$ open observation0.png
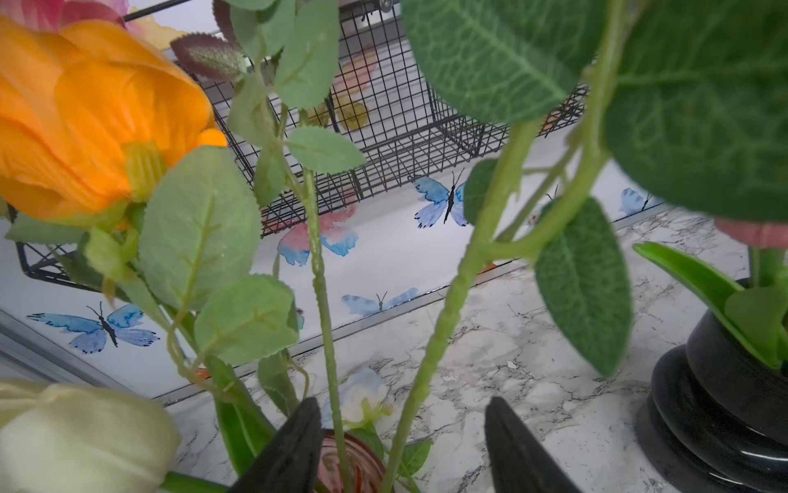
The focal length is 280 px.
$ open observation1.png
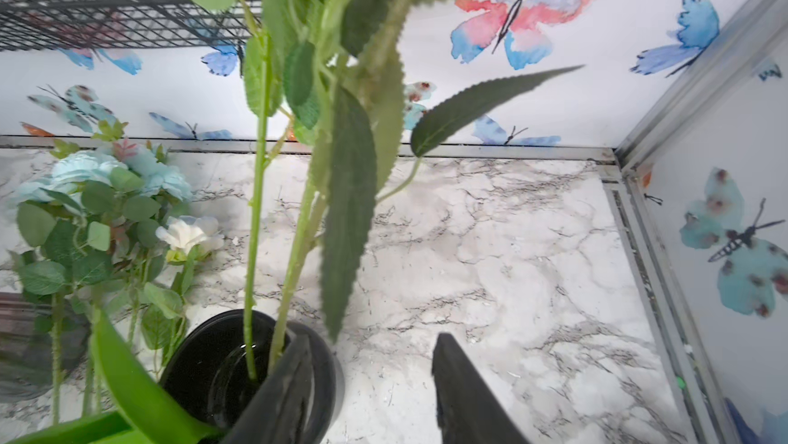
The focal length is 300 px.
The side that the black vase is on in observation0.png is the right.
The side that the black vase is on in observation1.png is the left.
